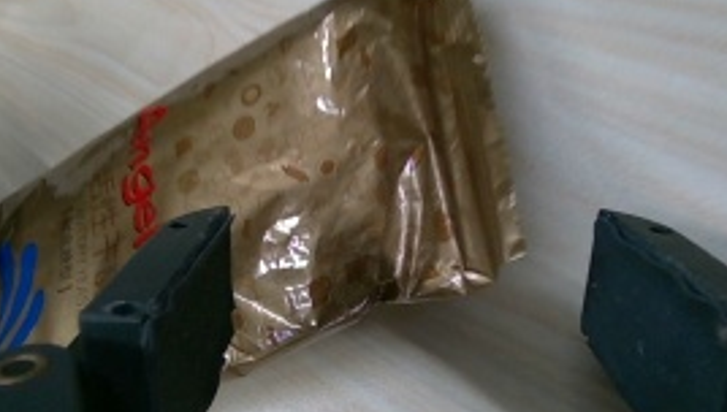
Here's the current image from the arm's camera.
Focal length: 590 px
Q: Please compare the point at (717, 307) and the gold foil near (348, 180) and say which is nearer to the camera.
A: point at (717, 307)
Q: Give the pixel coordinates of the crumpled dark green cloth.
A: No crumpled dark green cloth in this image
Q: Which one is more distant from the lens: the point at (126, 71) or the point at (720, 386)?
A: point at (126, 71)
